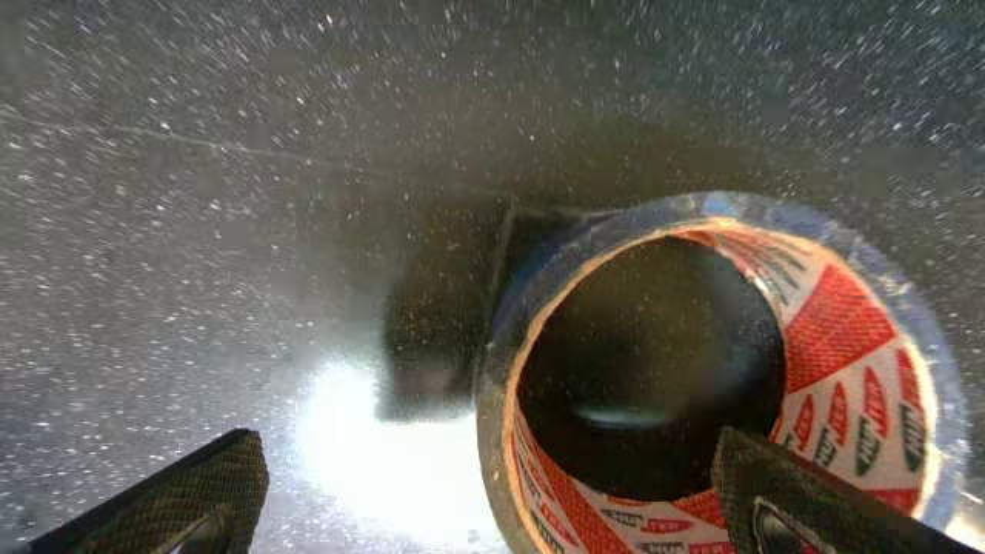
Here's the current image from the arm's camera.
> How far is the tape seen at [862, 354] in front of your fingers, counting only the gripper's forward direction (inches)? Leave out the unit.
0.4
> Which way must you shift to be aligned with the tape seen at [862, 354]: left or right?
right
